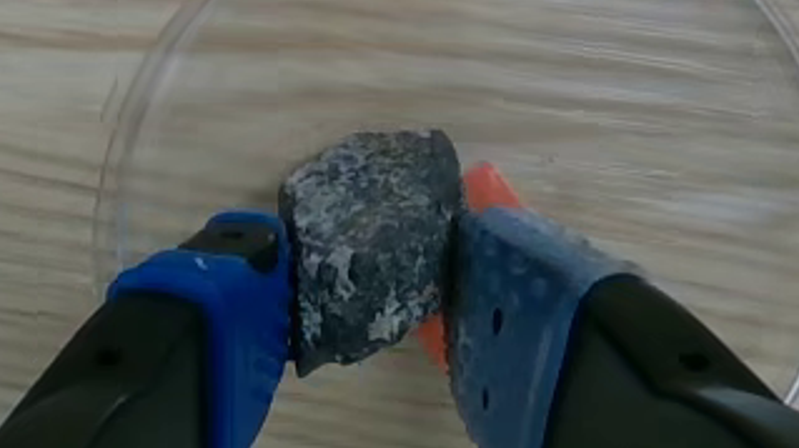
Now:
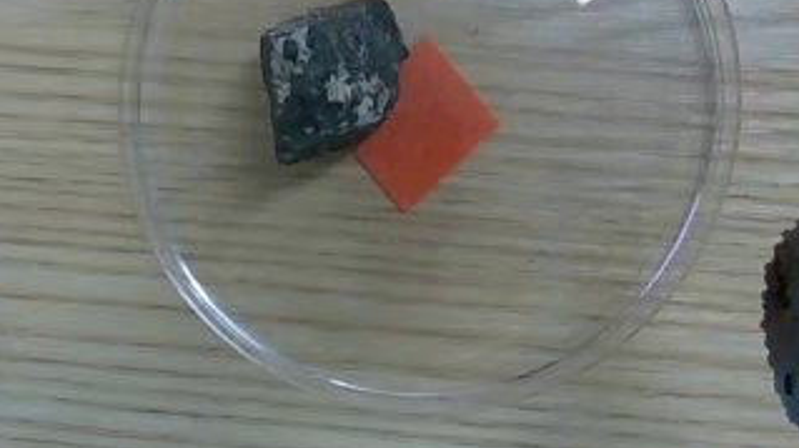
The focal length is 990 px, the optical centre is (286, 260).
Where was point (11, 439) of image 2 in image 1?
out of view
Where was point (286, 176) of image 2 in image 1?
[348, 345]
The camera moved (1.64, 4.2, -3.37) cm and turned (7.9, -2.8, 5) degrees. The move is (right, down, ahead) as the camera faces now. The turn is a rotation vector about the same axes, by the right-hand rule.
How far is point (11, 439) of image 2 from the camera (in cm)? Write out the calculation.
Match in image 1: out of view, so can't triangulate
Estimated depth ≈ 17.0 cm
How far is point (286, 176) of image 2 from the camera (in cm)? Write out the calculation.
Match in image 1: (348, 345)
Lens distortion: small
Without the rotation = (348, 345) rotated by (-7.9, 2.8, -5) degrees = (412, 478)
Parallax in y = 478 - 176 = 302 px
Pixels from centre = 478 - 260 = 218 px
Depth = (focal length · move down - pixels from centre · move ahead) / parallax = (990 · 4.2 - 218 · (-3.37)) / 302 = (4158 - (-734.66)) / 302 = 4892.66 / 302 = 16.2 cm
